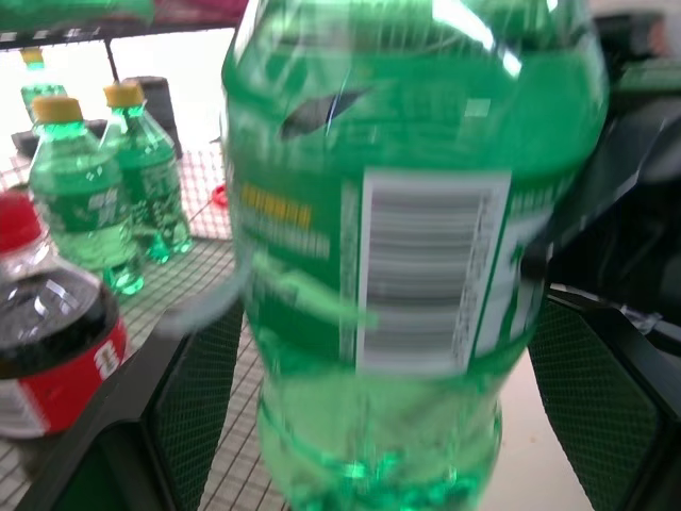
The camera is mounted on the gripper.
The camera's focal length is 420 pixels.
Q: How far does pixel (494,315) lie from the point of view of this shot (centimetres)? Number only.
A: 7.2
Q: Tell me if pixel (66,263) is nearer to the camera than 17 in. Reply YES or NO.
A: YES.
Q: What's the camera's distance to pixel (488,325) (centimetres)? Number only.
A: 7.3
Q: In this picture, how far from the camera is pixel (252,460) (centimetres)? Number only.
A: 23.3
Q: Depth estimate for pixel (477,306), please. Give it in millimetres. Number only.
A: 69
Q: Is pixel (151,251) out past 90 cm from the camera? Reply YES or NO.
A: NO.
